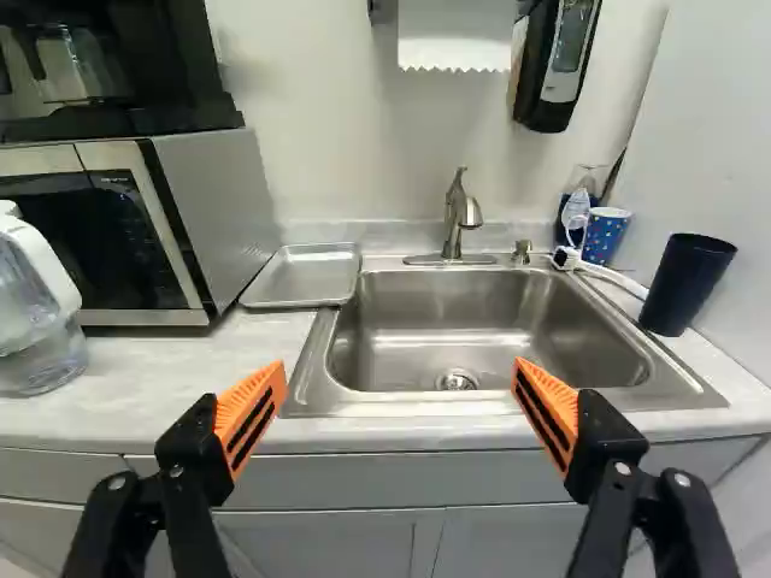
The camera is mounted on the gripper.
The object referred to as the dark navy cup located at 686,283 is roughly 18.2 cm long.
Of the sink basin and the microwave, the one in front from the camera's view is the microwave.
